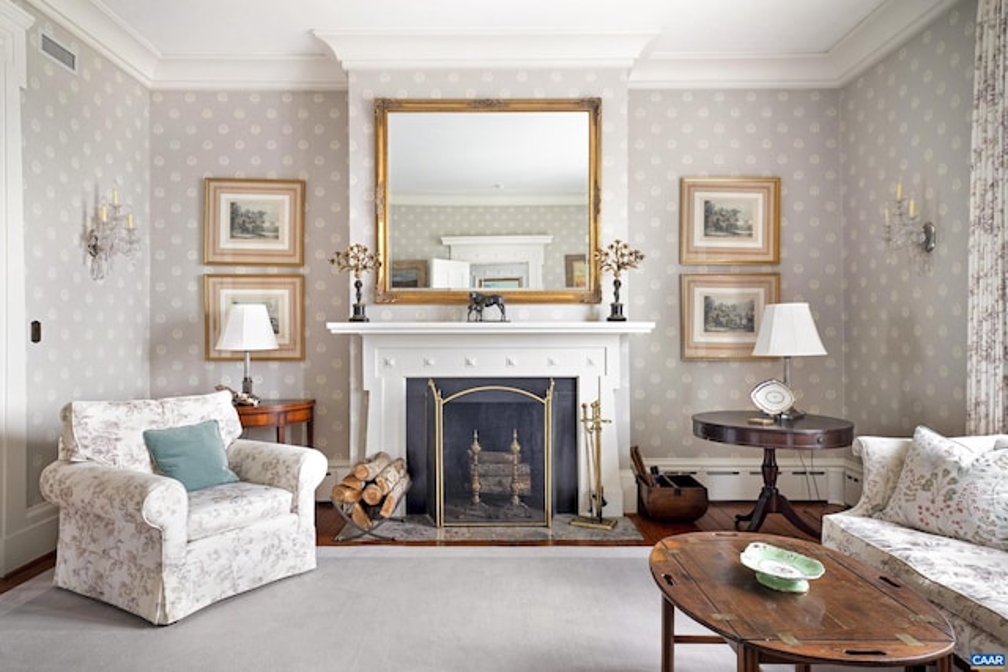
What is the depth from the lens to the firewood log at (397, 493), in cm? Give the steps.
Opposite edges: (408, 474), (382, 517)
Real size across the line of sight: about 31.4 cm
Size in pixels = sqrt((408 - 382)^2 + (517 - 474)^2) = 50 px
Focal length: about 580 px
Depth = focal length * real size / size in pixels = 580 * 31.4 / 50 = 364.2 cm
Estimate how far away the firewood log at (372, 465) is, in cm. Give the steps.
Opposite edges: (357, 479), (386, 452)
Real size across the line of sight: about 24.2 cm
Size in pixels = sqrt((386 - 357)^2 + (479 - 452)^2) = 40 px
Depth = focal length * real size / size in pixels = 580 * 24.2 / 40 = 350.9 cm
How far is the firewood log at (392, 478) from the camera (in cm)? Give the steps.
Opposite edges: (404, 460), (379, 487)
Real size across the line of sight: about 23.3 cm
Size in pixels = sqrt((404 - 379)^2 + (487 - 460)^2) = 37 px
Depth = focal length * real size / size in pixels = 580 * 23.3 / 37 = 365.2 cm
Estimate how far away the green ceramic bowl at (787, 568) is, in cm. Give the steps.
Opposite edges: (740, 552), (821, 577)
Real size across the line of sight: about 26.6 cm
Size in pixels = sqrt((821 - 740)^2 + (577 - 552)^2) = 85 px
Depth = focal length * real size / size in pixels = 580 * 26.6 / 85 = 181.5 cm
